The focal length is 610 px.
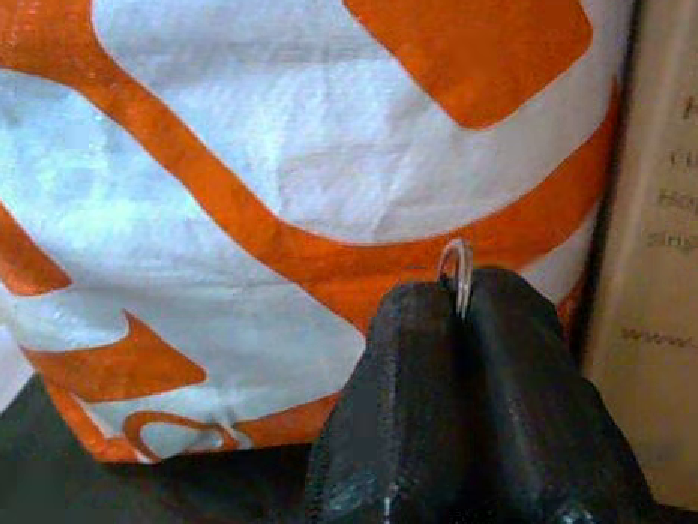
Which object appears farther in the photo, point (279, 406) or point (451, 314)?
point (279, 406)

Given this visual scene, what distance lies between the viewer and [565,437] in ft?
0.195

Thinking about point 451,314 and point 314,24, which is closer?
point 451,314

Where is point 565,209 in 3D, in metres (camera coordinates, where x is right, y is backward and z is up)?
(0.076, -0.207, 0.018)

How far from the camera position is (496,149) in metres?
0.195

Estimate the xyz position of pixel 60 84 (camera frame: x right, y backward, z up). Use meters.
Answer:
(-0.087, -0.190, 0.054)

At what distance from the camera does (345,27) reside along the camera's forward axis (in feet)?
0.543

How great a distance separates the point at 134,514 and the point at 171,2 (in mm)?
267

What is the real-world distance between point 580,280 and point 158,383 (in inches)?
7.33

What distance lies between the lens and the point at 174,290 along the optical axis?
23.8 centimetres

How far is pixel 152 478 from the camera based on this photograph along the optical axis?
34.2cm

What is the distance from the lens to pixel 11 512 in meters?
0.347

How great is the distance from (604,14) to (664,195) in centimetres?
5.6

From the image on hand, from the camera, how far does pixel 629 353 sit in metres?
0.218

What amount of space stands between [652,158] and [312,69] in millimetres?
100

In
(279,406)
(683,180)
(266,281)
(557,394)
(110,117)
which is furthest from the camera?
(279,406)

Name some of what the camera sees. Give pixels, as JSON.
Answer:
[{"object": "thin metal ring", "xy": [457, 274]}]

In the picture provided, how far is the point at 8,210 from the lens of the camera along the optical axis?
0.749 ft
